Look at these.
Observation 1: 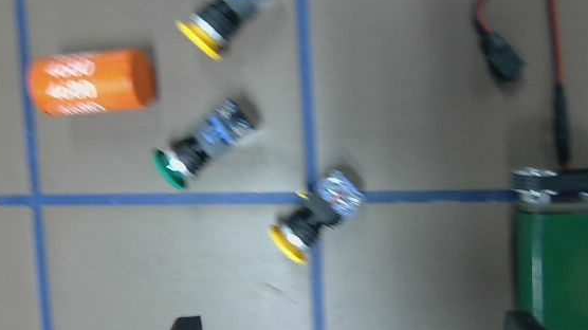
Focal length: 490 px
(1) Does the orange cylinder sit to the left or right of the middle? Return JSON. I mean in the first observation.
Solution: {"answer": "left"}
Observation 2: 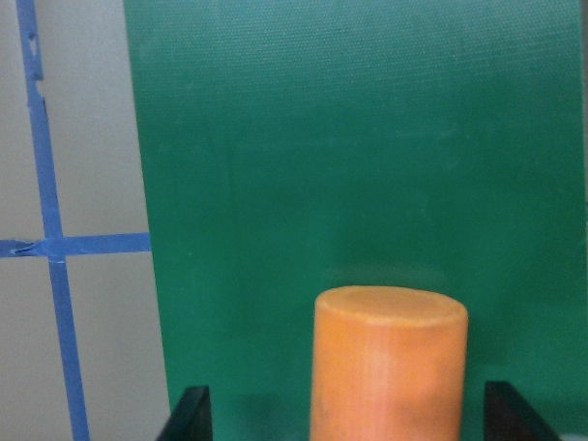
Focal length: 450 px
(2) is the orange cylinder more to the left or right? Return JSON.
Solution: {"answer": "right"}
